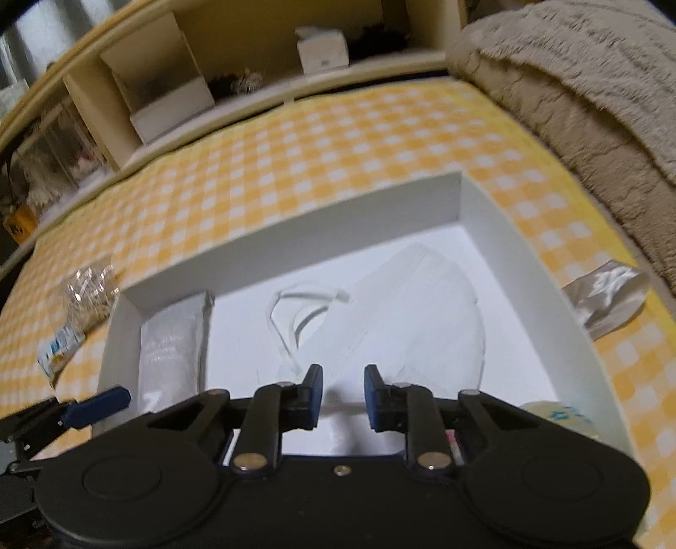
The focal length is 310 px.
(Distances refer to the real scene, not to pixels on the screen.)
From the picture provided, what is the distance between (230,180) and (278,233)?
0.607 feet

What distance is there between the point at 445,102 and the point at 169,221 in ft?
1.340

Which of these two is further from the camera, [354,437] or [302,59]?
[302,59]

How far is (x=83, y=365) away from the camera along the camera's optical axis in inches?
10.13

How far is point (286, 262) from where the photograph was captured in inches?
9.94

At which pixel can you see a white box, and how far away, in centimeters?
(296, 249), 24.6 centimeters

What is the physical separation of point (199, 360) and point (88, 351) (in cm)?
18.7

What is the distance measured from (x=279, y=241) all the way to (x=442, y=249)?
12.7 cm

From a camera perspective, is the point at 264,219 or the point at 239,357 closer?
the point at 239,357

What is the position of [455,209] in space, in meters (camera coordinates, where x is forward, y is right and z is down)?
(0.240, 0.090, -0.069)

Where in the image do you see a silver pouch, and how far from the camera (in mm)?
(609, 296), 172 mm

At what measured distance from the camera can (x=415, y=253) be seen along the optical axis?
237mm

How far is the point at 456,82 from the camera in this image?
40.6 cm

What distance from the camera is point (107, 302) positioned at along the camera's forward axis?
11.12 inches

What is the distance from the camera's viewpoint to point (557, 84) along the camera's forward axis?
0.229m

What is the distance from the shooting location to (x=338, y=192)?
0.303m

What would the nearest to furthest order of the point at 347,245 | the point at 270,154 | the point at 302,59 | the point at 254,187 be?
the point at 347,245 < the point at 254,187 < the point at 270,154 < the point at 302,59

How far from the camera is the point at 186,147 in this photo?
17.99 inches

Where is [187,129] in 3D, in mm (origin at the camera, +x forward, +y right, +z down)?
(468, -289, -300)

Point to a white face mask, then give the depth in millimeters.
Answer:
(406, 313), 210 millimeters
